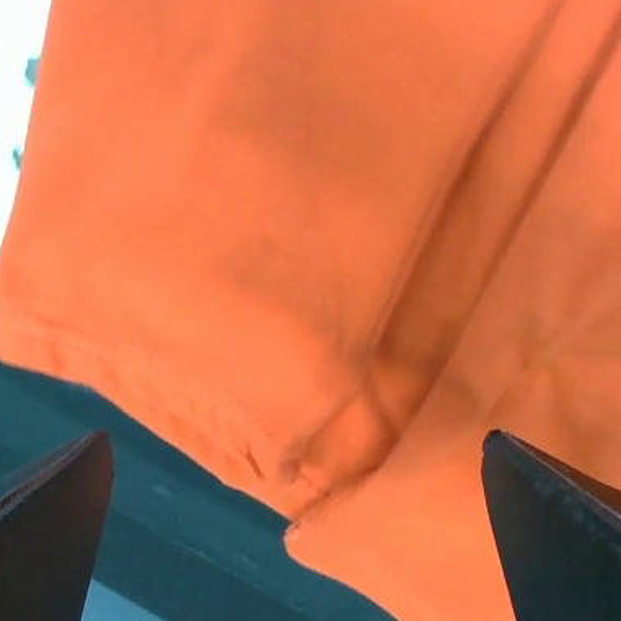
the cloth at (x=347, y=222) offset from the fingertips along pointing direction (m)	0.050
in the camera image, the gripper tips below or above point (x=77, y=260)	below
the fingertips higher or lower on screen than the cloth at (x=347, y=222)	lower
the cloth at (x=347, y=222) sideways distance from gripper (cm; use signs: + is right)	1.3
